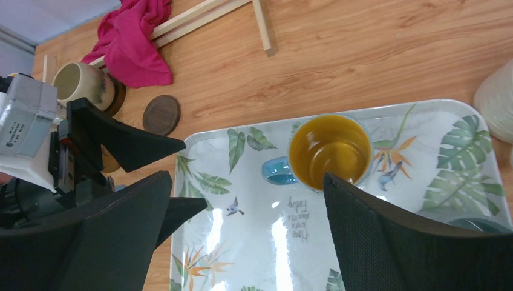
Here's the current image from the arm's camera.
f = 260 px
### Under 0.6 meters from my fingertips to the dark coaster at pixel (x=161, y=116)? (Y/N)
Y

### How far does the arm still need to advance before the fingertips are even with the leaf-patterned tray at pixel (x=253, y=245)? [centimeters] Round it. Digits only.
5

